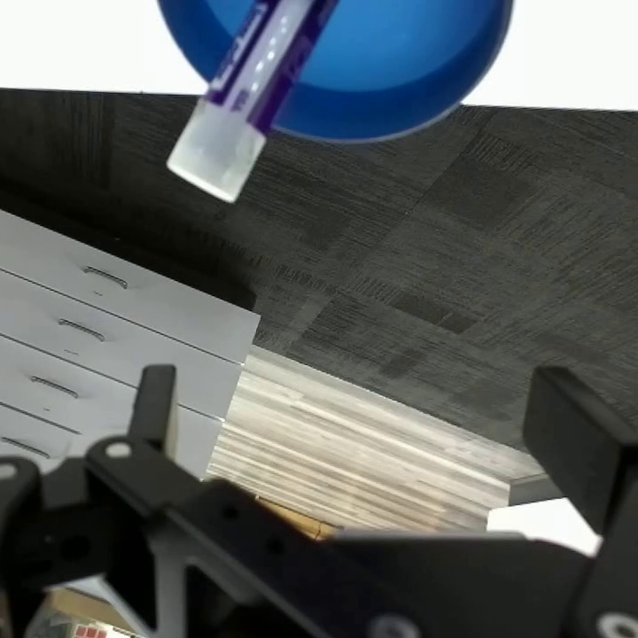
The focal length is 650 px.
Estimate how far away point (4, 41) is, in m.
0.303
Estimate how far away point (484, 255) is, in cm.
136.5
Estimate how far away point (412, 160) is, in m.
1.190
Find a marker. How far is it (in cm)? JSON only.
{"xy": [257, 92], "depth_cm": 14.9}
